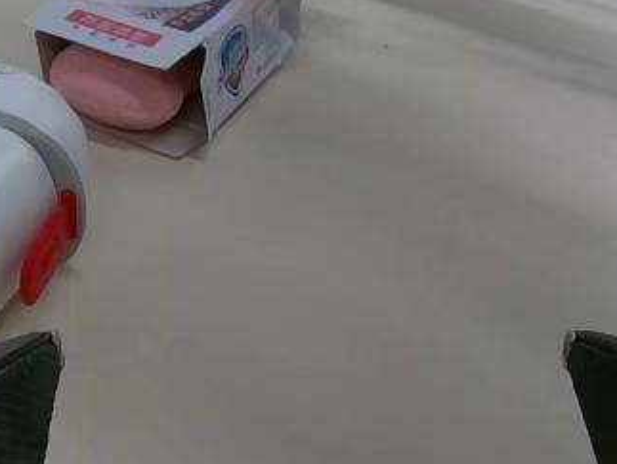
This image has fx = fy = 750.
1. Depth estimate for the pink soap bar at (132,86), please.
Estimated at 24.7 centimeters.
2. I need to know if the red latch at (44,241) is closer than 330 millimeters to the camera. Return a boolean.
true
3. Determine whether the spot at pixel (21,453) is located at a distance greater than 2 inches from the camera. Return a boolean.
true
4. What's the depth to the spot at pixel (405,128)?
Around 29.6 centimeters.
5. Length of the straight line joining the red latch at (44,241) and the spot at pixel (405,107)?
Around 17.6 centimeters.
